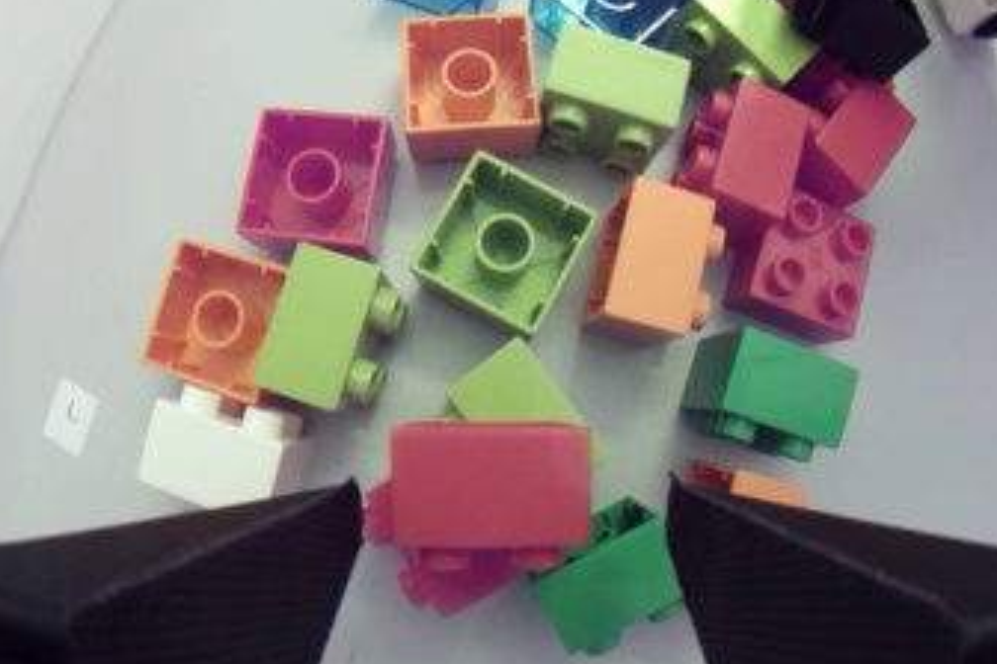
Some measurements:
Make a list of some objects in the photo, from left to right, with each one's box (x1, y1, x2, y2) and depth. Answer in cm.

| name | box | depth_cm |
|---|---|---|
| orange toy block | [142, 240, 285, 406] | 14.5 |
| red toy block | [237, 110, 395, 261] | 15.4 |
| green toy block | [255, 243, 407, 409] | 13.5 |
| orange toy block | [404, 15, 543, 160] | 15.8 |
| green toy block | [412, 151, 596, 335] | 16.1 |
| green toy block | [448, 338, 605, 465] | 13.5 |
| green toy block | [531, 498, 682, 655] | 13.2 |
| green toy block | [540, 24, 691, 175] | 14.3 |
| orange toy block | [582, 178, 727, 341] | 14.0 |
| red toy block | [674, 80, 813, 249] | 14.4 |
| green toy block | [680, 329, 858, 462] | 13.8 |
| red toy block | [724, 196, 875, 341] | 15.1 |

